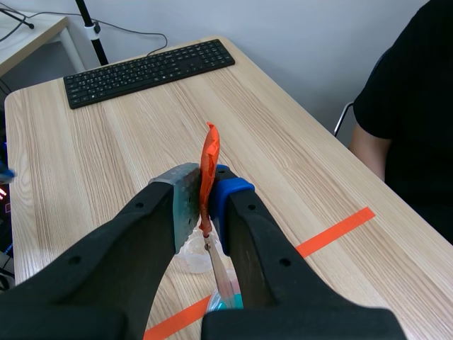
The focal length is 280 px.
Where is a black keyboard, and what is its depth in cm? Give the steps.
Pixel: (101, 84)
Endpoints: (66, 93), (226, 50)
Span in pixels = √((226 - 66)² + (93 - 50)²) = 166 px
Actual span ≈ 41.6 cm
Depth = focal length × actual span / span in pixels = 280 × 41.6 / 166 = 70.2 cm
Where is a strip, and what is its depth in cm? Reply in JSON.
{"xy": [194, 312], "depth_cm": 37.4}
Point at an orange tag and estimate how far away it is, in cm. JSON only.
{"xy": [211, 148], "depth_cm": 11.0}
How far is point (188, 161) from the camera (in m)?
0.54
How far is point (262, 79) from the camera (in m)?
0.70
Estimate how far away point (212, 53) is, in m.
0.74
